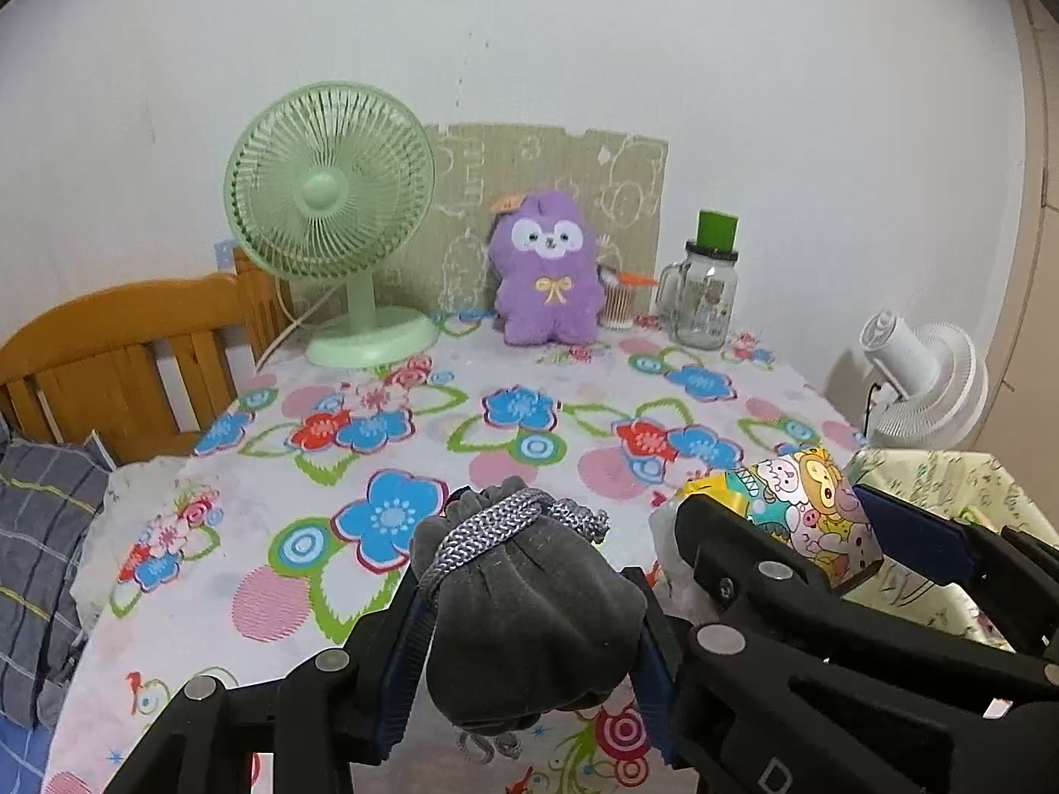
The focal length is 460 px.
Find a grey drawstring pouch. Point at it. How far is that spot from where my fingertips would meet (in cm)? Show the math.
Where the fingertips would meet: pixel (521, 575), depth ≈ 13.1 cm
Grey drawstring pouch: pixel (539, 626), depth ≈ 8.7 cm
Ahead = object depth - fingertip depth = 8.7 - 13.1 = -4.4 cm
Right of the fingertips ≈ 0.4 cm
Down from the fingertips ≈ -0.1 cm
Straight-line distance = √(ahead² + right² + down²) = √((-4.4)² + 0.4² + (-0.1)²) = 4.4 cm
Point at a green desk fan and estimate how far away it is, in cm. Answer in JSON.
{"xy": [332, 171], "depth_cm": 33.9}
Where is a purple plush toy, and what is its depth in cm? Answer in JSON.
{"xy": [544, 252], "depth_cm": 53.2}
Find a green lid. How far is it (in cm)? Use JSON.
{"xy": [718, 228], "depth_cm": 49.9}
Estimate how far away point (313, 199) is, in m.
0.348
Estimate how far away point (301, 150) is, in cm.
32.3
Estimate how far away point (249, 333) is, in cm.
60.2
